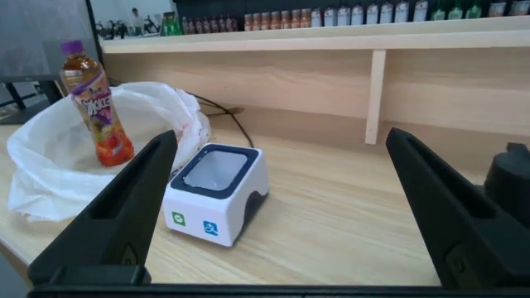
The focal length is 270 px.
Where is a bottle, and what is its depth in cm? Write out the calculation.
Location: (94, 108)
Edges: (79, 109), (111, 95)
Span in the image = √((111 − 79)² + (109 − 95)²) = 35 px
Actual span ≈ 5.7 cm
Depth = focal length × actual span ÷ span in the image = 270 × 5.7 ÷ 35 = 44.0 cm
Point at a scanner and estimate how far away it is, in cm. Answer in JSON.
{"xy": [217, 192], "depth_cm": 30.9}
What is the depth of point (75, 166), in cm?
52.1
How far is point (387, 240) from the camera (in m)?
0.30
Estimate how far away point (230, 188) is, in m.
0.31
